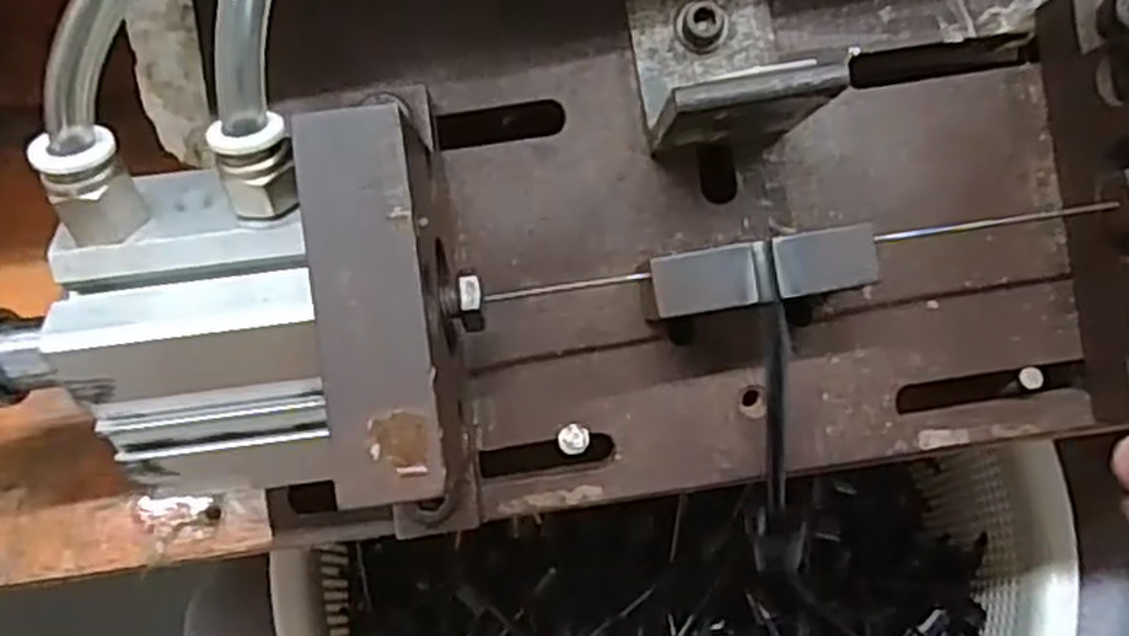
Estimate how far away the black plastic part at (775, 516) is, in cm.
22.6
